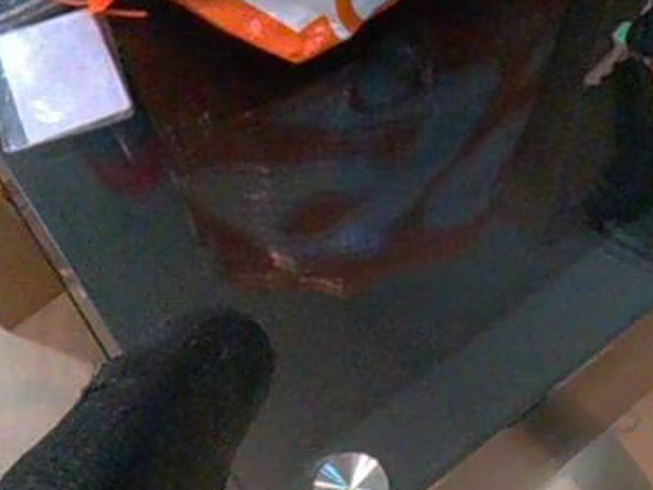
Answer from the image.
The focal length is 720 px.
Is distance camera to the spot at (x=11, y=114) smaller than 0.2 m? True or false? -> false
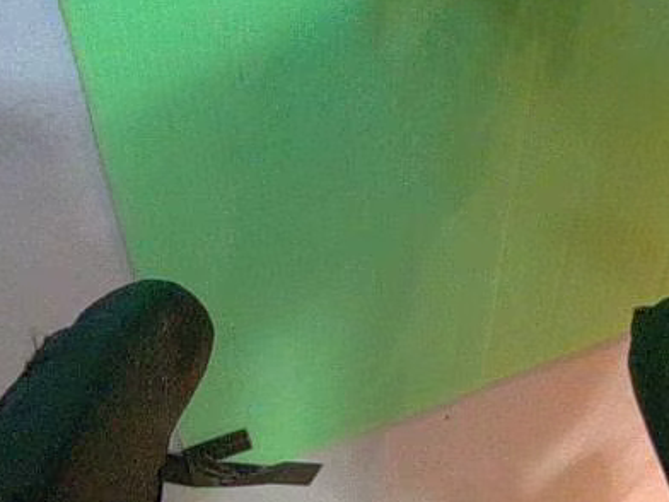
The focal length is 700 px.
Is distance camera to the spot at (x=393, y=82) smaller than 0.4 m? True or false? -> true
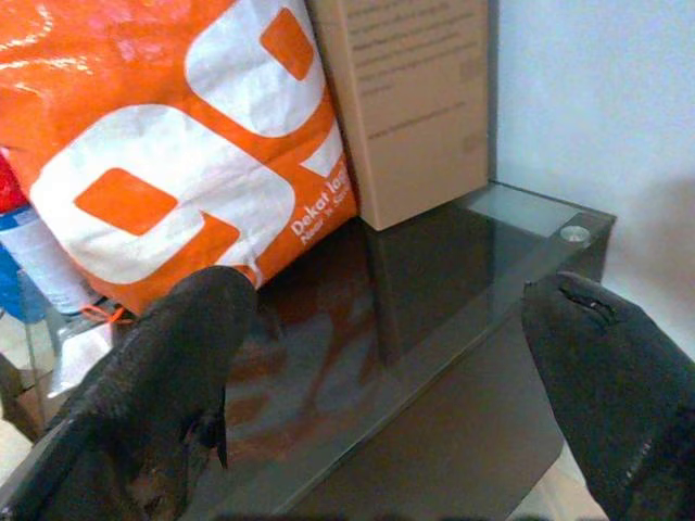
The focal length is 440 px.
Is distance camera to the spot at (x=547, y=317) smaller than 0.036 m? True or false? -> false
